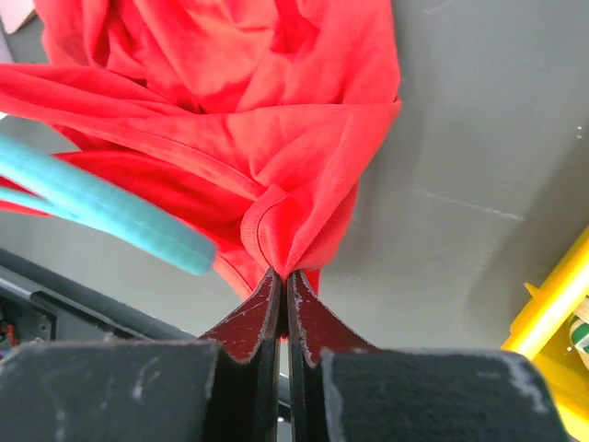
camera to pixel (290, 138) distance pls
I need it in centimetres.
22.7 centimetres.
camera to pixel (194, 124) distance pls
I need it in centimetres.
23.3 centimetres.
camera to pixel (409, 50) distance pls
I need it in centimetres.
24.2 centimetres.
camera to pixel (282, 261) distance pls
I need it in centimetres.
13.8 centimetres.
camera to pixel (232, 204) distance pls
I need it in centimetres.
24.0 centimetres.
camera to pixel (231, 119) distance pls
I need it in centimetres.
23.5 centimetres.
